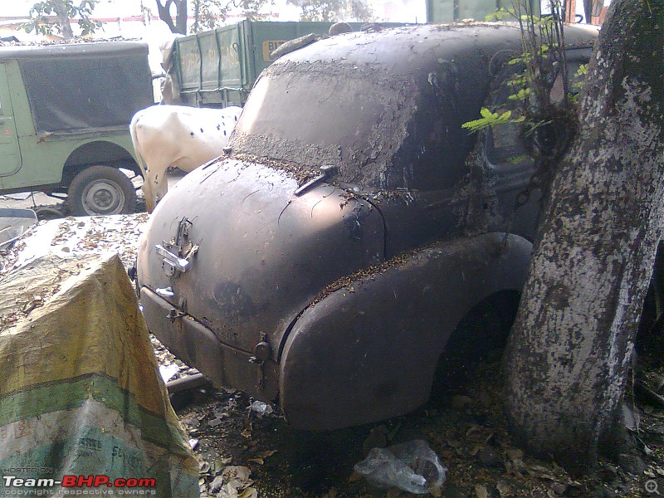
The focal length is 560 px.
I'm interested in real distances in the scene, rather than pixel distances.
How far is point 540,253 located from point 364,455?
4.69 feet

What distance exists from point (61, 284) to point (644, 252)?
2.55m

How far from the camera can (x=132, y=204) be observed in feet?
29.4

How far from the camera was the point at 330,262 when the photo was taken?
8.70ft

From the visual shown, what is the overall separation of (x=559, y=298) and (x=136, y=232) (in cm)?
592

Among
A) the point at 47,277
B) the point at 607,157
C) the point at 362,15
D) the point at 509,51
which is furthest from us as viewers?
the point at 362,15

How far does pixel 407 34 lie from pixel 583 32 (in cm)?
137

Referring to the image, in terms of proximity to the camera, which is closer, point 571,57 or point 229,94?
point 571,57

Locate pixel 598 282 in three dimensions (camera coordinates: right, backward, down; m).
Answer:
(1.27, -2.67, 0.16)

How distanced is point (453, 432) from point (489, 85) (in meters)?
1.96

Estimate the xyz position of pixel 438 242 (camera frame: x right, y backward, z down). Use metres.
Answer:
(0.56, -2.97, -0.03)

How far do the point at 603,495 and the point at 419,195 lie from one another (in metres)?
1.72

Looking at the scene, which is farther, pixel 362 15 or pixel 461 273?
pixel 362 15

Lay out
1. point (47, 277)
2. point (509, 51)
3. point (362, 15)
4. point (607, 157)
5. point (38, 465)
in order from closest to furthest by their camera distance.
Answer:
point (38, 465) → point (47, 277) → point (607, 157) → point (509, 51) → point (362, 15)

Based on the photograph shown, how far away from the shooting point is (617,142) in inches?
100

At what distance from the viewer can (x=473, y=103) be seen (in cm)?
310

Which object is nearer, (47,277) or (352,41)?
(47,277)

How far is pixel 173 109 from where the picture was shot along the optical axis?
790cm

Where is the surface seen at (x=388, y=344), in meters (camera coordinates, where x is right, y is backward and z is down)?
(0.27, -2.66, 0.45)

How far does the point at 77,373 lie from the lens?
190 centimetres

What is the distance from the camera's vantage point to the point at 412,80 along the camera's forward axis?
120 inches

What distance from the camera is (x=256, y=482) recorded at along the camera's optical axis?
2936 millimetres

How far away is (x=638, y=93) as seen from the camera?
2484 millimetres
